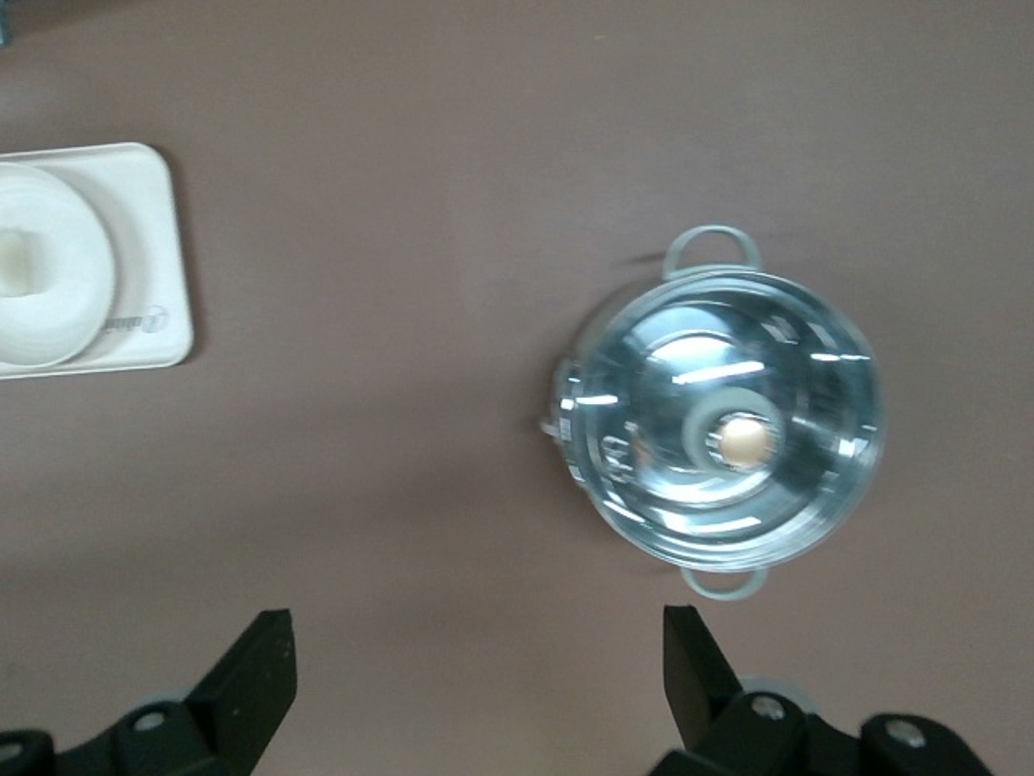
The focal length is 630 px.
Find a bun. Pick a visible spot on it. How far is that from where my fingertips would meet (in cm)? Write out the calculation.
Where the fingertips would meet: pixel (479, 618), depth ≈ 16.4 cm
Bun: pixel (18, 261), depth ≈ 62.6 cm
Forward = object depth - fingertip depth = 62.6 - 16.4 = 46.2 cm
Right of the fingertips ≈ -49.7 cm
Down from the fingertips ≈ -19.1 cm
Straight-line distance = √(forward² + right² + down²) = √(46.2² + (-49.7)² + (-19.1)²) = 70.5 cm
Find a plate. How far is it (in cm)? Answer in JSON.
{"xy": [65, 306], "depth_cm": 63.4}
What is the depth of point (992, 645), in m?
0.637
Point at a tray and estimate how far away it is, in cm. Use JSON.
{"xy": [151, 243], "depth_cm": 62.0}
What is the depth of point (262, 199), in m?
0.611
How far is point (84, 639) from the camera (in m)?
0.695
